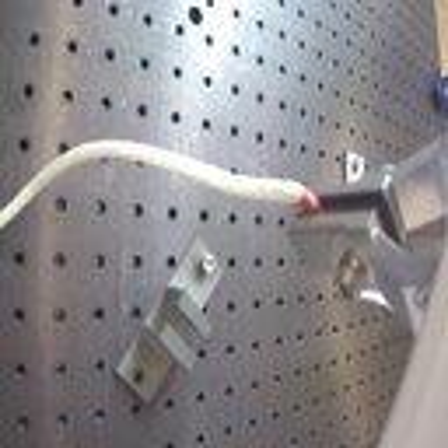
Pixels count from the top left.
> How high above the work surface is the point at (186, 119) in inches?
0.0 in.
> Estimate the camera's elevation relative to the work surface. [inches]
8.9 in.
